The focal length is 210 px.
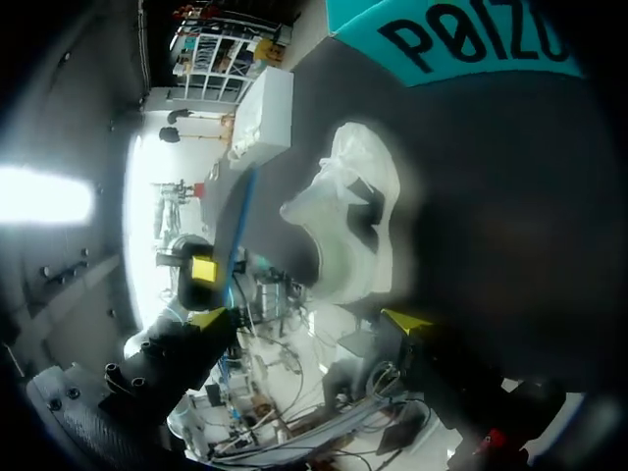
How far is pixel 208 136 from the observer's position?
4049 millimetres

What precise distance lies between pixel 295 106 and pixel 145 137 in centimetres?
496.3

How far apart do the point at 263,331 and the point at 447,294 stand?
324.8 centimetres

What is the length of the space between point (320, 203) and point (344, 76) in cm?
32.6

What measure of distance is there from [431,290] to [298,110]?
1.810 feet

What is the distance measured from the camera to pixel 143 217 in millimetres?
3432

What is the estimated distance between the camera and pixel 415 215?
264mm

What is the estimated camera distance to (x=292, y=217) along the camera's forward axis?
27.5 centimetres

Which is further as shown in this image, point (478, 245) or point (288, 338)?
point (288, 338)

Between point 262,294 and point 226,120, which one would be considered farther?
point 226,120

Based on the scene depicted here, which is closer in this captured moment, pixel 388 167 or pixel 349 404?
pixel 388 167

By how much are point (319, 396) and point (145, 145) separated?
5.615 meters

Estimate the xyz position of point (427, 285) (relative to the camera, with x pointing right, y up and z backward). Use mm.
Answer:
(168, -66, -250)

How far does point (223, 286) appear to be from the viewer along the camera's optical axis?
182mm

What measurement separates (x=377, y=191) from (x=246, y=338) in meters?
2.977

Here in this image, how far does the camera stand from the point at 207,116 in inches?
154.68

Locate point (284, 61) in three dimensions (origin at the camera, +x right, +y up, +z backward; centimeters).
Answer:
(-35.2, 266.2, -227.0)

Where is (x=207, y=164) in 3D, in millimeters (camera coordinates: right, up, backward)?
(-2281, 1676, -4138)

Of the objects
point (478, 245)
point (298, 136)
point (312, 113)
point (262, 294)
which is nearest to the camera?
point (478, 245)

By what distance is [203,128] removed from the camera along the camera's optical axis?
3.946 m

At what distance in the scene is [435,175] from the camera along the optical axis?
23.1 centimetres

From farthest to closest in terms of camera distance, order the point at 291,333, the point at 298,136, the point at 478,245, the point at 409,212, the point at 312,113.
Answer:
the point at 291,333
the point at 298,136
the point at 312,113
the point at 409,212
the point at 478,245

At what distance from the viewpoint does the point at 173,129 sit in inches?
135.14
